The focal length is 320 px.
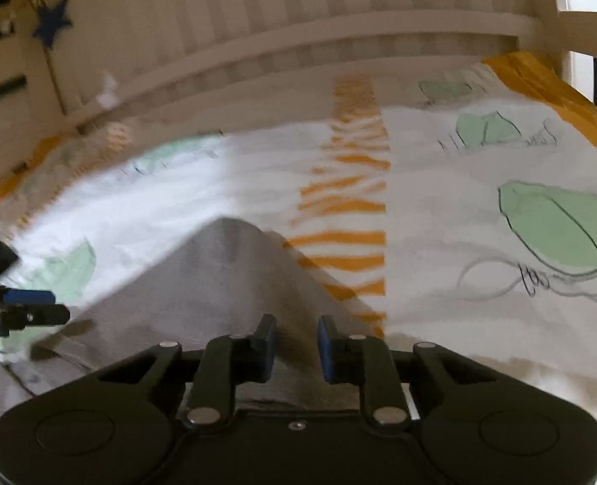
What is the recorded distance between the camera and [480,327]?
16.8cm

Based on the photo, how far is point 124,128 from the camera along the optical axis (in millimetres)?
950

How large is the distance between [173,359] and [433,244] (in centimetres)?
22.0

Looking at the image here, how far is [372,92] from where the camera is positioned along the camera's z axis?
26.06 inches

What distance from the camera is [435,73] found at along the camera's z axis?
0.683 metres

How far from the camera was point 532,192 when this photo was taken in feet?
0.838

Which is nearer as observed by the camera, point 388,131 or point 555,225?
point 555,225

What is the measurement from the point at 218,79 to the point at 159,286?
34.23 inches

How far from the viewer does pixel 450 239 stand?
0.242 metres

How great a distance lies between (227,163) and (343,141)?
18.6 centimetres

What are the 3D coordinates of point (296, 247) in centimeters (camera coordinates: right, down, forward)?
(-0.2, 0.4, 29.0)

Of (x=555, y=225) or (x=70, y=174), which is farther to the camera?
(x=70, y=174)

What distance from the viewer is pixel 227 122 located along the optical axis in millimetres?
725

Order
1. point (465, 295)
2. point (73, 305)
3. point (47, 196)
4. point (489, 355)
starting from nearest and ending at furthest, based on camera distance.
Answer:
1. point (489, 355)
2. point (465, 295)
3. point (73, 305)
4. point (47, 196)

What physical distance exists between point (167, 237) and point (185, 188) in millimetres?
124

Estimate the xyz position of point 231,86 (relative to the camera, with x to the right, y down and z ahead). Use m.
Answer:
(-0.209, -0.488, 0.896)

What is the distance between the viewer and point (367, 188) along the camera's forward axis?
331 mm

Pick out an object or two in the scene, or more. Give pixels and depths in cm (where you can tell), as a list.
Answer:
- white bedsheet [218,193]: 42.3 cm
- dark blue star [53,23]
